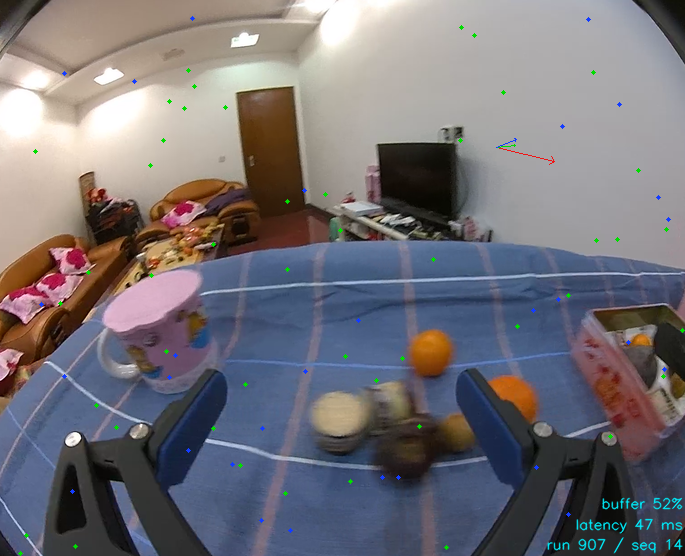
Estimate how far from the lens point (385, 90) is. ~1.88 m
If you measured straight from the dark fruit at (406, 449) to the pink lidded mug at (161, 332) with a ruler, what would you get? ~0.19 m
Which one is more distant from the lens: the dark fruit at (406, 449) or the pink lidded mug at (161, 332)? The pink lidded mug
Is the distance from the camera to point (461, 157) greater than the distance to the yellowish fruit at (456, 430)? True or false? True
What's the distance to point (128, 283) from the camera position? ~1.27 m
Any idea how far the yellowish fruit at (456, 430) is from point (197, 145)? ~4.38 m
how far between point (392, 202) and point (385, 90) ~0.99 m
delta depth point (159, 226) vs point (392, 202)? ~0.76 m
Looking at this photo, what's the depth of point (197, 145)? ~3.32 m
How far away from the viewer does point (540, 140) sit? ~0.92 m
